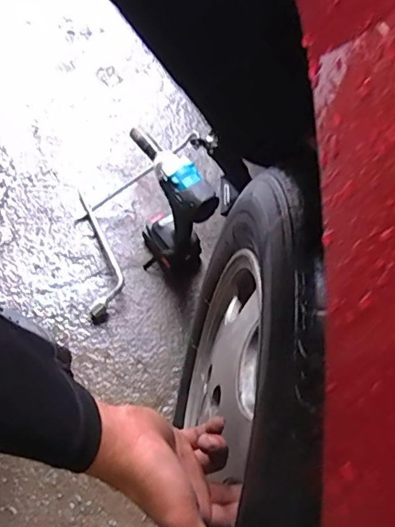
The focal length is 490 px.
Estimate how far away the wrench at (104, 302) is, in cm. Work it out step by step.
Edge pixels: (79, 191), (98, 325)
Physical size across the line of sight: about 27.3 cm
Apparent size = sqrt((98 - 79)^2 + (325 - 191)^2) = 135 px
Depth = focal length * physical size / apparent size = 490 * 27.3 / 135 = 99.1 cm
